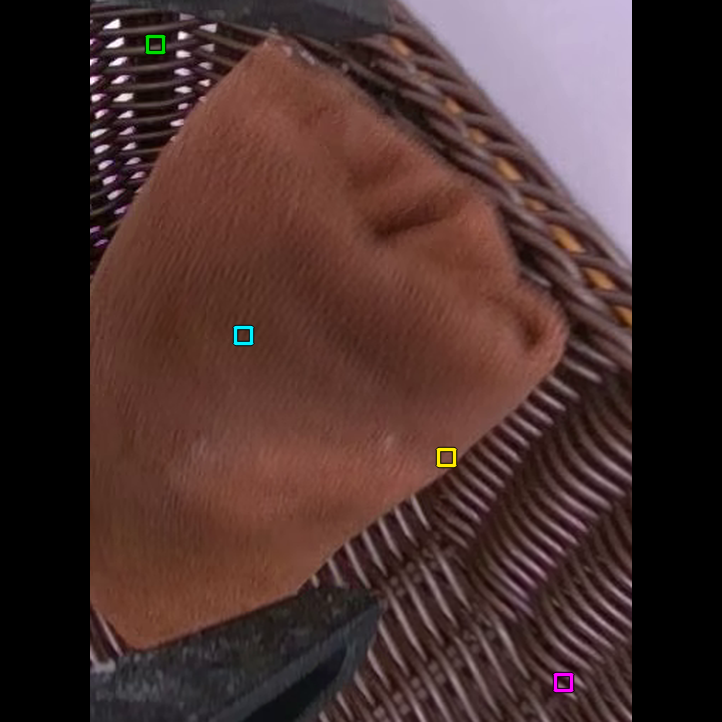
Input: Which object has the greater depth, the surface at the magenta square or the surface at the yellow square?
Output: The surface at the magenta square is more distant.
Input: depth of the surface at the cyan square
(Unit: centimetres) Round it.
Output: About 16 cm.
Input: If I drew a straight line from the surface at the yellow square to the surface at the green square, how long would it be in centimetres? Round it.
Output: I'd say 14 cm.
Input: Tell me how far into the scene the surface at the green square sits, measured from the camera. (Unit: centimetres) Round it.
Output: Its depth is about 24 cm.
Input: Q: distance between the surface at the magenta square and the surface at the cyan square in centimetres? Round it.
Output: They're about 13 cm apart.
